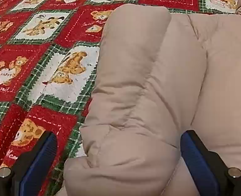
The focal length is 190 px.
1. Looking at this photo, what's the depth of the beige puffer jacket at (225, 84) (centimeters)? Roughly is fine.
12
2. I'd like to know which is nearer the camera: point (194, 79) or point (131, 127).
point (131, 127)
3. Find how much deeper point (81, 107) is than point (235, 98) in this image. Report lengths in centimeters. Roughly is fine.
5
